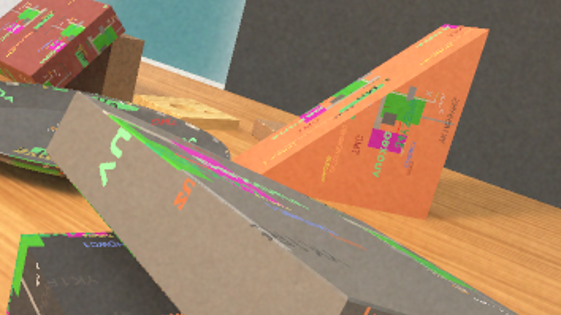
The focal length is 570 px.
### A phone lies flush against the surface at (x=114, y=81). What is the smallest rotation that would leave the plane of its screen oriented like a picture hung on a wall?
0°

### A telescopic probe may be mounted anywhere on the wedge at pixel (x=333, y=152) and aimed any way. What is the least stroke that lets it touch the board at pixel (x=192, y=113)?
0.07 meters

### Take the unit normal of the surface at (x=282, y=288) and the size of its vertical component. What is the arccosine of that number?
73°

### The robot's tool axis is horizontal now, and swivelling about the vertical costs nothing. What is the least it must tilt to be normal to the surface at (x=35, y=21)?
43°

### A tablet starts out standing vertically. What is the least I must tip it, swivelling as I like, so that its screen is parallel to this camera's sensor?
13°

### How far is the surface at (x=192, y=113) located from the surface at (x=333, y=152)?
0.17 meters

